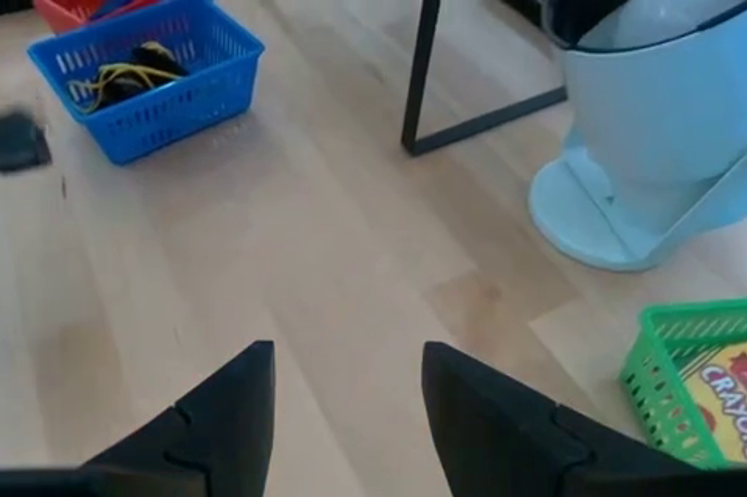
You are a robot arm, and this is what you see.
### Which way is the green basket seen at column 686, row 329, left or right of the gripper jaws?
Right

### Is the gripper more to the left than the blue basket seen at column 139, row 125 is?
No

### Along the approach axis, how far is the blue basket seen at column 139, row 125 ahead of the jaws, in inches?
~11.5 in

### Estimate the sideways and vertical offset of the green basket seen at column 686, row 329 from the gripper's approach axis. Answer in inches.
Right 7.4 in, down 2.5 in

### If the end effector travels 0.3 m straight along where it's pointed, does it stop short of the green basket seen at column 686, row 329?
No

